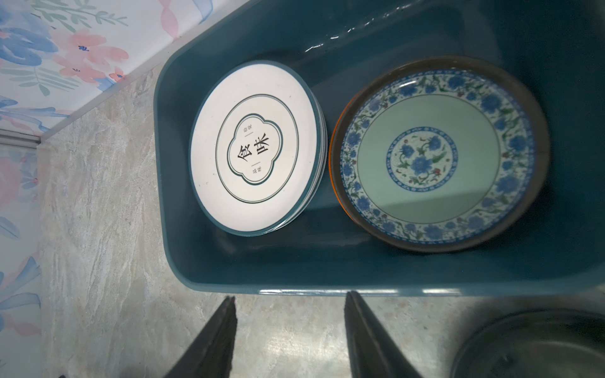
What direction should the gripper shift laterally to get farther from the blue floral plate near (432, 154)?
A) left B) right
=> A
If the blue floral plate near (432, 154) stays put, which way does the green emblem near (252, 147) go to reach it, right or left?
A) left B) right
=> B
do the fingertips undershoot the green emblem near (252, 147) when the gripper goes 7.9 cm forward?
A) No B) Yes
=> B
